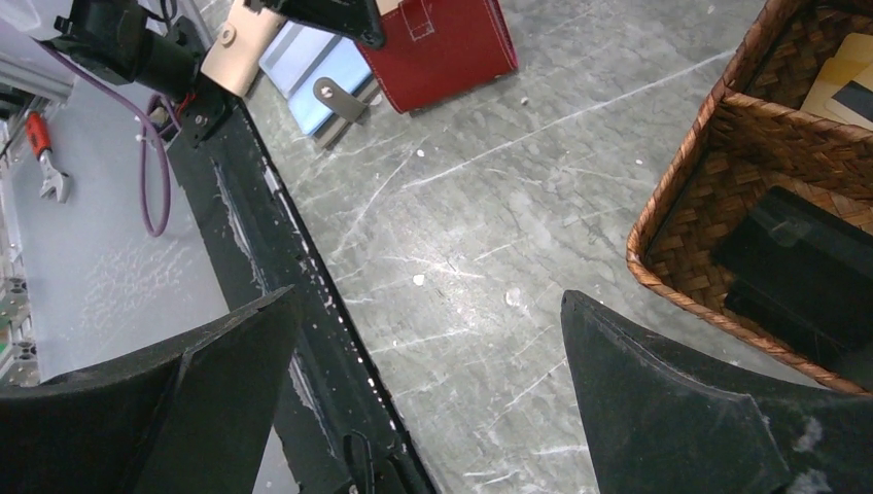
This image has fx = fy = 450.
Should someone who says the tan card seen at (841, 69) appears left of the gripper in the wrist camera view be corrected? yes
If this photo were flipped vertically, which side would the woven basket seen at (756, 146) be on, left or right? right
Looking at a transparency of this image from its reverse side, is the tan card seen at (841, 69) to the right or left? left
